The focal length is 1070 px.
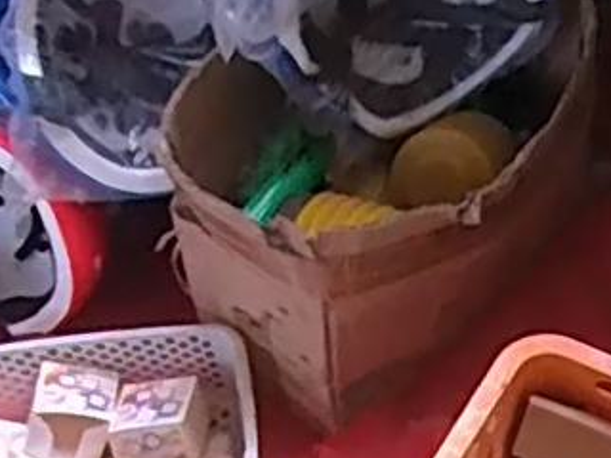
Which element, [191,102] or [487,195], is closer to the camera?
[487,195]

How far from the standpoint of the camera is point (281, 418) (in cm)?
94.2

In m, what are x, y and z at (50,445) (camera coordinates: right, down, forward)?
(-0.213, 0.183, 0.923)

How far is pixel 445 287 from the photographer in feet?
2.76

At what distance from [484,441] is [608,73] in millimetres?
431

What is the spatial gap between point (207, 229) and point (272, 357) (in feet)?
0.43

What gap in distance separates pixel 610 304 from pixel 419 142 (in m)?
0.25

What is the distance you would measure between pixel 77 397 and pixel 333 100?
0.34 metres

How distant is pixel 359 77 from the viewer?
918 mm

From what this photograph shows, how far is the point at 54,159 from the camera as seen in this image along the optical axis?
0.92m

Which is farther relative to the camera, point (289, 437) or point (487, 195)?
point (289, 437)

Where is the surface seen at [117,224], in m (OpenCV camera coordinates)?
(-0.177, -0.004, 1.052)

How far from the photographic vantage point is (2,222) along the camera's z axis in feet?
3.66

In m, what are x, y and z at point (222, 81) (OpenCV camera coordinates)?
(-0.065, -0.118, 0.883)

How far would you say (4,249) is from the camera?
111.8 cm

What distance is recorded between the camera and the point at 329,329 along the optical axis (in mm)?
830

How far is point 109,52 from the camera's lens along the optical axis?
979mm

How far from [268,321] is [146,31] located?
32.8cm

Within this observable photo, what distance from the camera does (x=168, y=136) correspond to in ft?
2.79

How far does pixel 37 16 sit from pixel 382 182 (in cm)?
31.8
